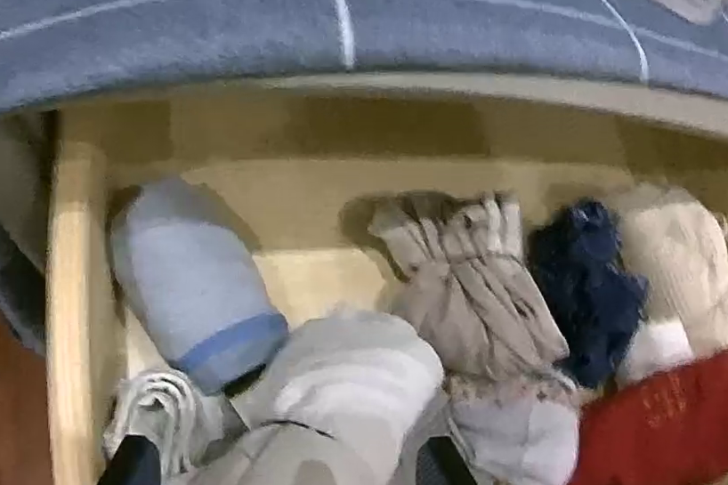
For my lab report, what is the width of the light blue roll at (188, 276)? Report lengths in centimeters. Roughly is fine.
I'd put it at 6 cm.
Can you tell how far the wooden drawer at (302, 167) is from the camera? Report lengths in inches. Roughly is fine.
Around 12 in.
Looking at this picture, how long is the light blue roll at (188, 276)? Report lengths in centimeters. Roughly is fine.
That's around 10 cm.
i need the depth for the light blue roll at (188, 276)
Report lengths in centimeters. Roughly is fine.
Roughly 24 cm from the viewpoint.
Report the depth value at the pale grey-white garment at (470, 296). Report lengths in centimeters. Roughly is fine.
25 cm, roughly.
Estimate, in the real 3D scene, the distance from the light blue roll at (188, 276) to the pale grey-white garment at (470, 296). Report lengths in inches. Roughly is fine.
Somewhere around 5 in.
